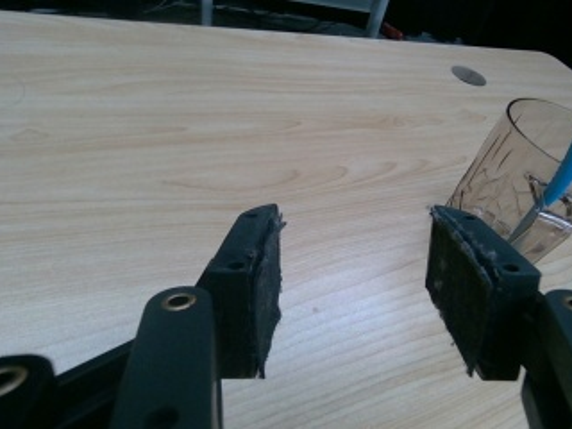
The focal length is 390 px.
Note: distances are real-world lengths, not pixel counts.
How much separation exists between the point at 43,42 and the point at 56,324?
0.28 metres

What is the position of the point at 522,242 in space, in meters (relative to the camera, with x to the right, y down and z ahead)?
(0.134, 0.016, 0.208)

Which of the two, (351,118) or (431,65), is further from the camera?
(431,65)

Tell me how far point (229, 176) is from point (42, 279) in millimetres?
130

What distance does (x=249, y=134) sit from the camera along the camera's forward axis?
323 mm

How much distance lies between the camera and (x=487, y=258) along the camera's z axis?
0.247 ft

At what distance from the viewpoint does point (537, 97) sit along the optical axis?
492 millimetres

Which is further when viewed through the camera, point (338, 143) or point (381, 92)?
point (381, 92)

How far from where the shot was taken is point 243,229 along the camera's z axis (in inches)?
3.62

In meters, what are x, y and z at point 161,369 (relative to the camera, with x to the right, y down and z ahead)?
(-0.017, 0.021, 0.055)

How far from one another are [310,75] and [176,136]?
0.17 metres

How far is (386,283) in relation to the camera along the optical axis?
24.9cm

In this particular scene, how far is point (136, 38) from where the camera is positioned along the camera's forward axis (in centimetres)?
38.9

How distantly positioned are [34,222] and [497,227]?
276 mm

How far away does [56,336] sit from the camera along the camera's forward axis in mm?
194

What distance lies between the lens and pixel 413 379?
0.21 metres

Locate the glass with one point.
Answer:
[538, 168]

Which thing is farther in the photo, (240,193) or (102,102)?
(102,102)
